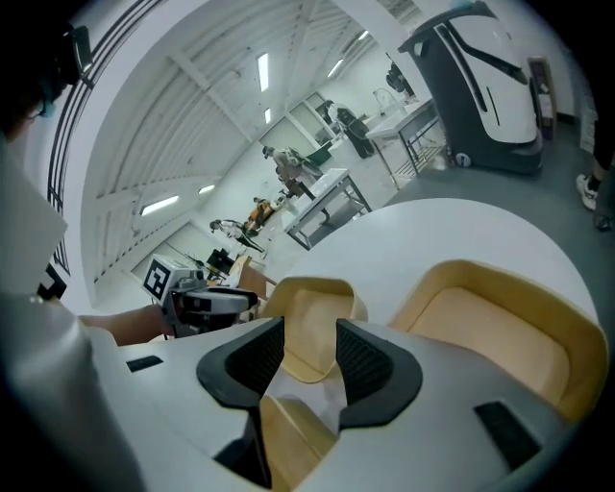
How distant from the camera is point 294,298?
0.263 metres

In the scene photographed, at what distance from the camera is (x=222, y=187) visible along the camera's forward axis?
475.5 centimetres

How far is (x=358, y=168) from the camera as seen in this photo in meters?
2.765

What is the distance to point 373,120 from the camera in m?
2.657

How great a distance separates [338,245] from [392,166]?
244.2 cm

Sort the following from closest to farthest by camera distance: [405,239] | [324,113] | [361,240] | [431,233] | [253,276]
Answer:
[431,233]
[405,239]
[361,240]
[253,276]
[324,113]

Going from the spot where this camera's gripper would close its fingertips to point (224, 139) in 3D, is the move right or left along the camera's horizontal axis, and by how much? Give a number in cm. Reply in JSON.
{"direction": "left", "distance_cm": 226.3}

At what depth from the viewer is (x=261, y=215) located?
5527mm

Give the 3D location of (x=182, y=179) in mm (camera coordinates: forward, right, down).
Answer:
(2572, -2981, -1643)

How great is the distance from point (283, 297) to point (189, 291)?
165 millimetres

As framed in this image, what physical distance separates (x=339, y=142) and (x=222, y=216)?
16.256 ft

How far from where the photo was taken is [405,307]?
9.9 centimetres

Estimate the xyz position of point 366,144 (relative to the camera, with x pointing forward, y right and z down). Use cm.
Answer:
(268.8, 128.0, -231.7)

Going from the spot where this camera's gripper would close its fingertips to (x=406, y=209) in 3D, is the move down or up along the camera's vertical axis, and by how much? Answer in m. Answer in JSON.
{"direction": "up", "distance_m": 0.117}

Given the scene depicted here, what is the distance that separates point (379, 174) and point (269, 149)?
2.038 meters

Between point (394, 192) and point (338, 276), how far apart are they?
6.111 ft

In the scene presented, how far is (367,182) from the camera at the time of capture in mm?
2200

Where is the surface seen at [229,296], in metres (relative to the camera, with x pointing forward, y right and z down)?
(0.202, -0.123, 0.074)

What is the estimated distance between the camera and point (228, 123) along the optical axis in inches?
98.81

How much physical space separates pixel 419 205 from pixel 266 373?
27.7 cm

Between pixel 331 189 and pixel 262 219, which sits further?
pixel 262 219

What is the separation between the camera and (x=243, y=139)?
3933 millimetres

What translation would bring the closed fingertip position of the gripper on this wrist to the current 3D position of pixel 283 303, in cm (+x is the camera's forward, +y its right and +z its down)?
(15.1, -3.9, 4.7)

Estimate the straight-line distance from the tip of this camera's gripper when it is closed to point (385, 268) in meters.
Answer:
0.138

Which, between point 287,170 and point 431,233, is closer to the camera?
point 431,233

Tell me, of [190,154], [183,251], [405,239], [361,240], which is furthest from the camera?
[183,251]
